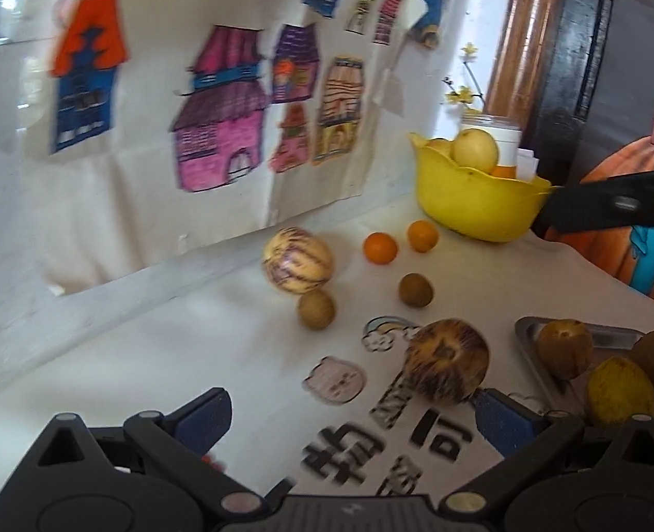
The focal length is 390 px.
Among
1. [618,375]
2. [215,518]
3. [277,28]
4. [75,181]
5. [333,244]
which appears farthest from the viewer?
[333,244]

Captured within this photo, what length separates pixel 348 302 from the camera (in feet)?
0.987

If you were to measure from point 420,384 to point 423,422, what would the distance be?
0.083ft

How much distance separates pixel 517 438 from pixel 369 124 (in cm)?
37.2

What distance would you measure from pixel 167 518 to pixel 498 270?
42.4 cm

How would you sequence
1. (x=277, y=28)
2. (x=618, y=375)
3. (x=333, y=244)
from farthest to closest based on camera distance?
1. (x=333, y=244)
2. (x=277, y=28)
3. (x=618, y=375)

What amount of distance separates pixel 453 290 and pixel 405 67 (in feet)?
0.935

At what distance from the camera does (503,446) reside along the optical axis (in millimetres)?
102

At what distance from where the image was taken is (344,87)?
1.091ft

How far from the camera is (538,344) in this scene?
25.6cm

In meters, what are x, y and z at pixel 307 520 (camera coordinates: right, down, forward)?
(-0.004, 0.040, 0.051)

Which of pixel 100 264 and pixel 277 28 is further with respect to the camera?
pixel 277 28

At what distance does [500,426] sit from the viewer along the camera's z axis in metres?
0.106

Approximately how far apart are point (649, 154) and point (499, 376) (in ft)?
2.358

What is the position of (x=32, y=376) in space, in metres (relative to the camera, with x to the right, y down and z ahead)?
(-0.172, 0.058, 0.165)

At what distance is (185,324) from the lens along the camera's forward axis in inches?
9.40

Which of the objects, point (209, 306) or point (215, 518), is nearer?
point (215, 518)

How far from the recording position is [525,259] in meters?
0.456

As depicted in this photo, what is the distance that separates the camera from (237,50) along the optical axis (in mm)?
217

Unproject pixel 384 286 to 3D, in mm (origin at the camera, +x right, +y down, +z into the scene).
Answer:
(50, 18, 331)

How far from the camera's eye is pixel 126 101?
17.4 cm

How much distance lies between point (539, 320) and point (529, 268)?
15.6 centimetres
